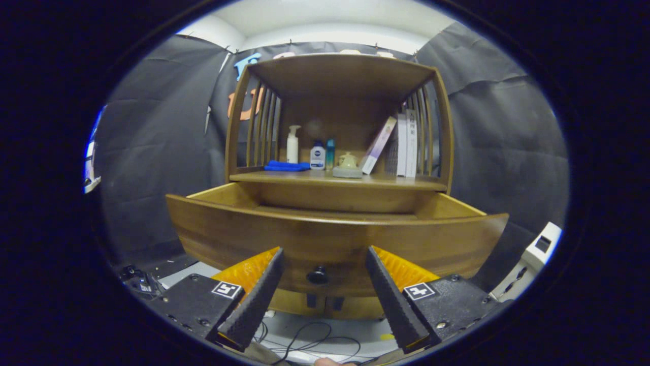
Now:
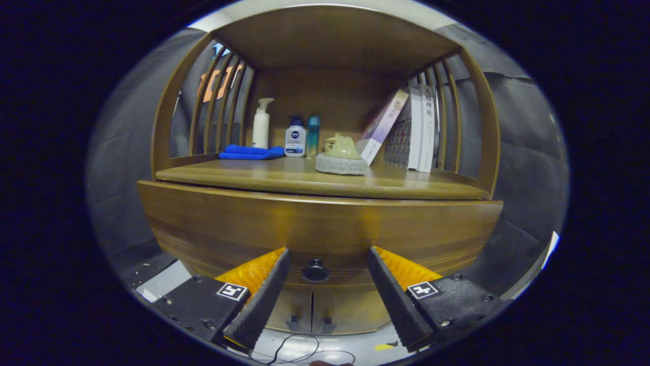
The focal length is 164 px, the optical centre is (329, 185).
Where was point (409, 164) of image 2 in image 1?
[398, 172]
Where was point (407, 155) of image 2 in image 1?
[396, 166]
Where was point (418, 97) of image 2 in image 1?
[403, 121]
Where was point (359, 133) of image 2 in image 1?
[364, 151]
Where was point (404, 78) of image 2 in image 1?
[398, 101]
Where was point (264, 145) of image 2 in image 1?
[295, 161]
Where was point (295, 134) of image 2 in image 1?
[317, 153]
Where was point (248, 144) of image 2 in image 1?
[282, 159]
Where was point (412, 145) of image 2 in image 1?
[399, 158]
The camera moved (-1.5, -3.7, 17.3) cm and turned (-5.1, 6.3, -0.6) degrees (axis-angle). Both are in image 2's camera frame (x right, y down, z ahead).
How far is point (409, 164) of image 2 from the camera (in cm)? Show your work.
Same point in image 1: (398, 172)
Lens distortion: too large to triangulate
Depth ≈ 34.3 cm
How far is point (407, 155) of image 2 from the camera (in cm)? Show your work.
Same point in image 1: (396, 166)
Lens distortion: too large to triangulate
Depth ≈ 34.5 cm
